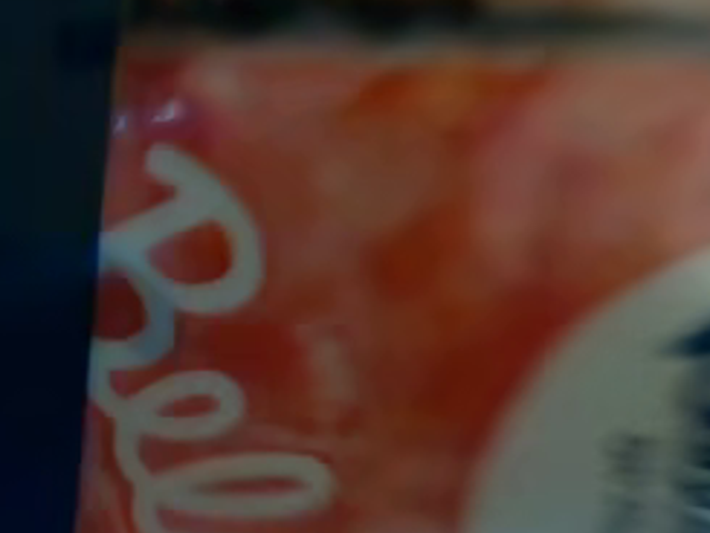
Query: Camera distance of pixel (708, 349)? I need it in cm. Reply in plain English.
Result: The estimated depth of pixel (708, 349) from the camera is 11.7 cm.
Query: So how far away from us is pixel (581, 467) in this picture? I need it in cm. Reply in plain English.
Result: From the viewpoint of this photo, pixel (581, 467) is 12.3 cm away.
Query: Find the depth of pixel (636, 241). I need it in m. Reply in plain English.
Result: Pixel (636, 241) lies at roughly 0.111 m from the camera.
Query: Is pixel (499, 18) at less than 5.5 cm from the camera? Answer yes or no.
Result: no
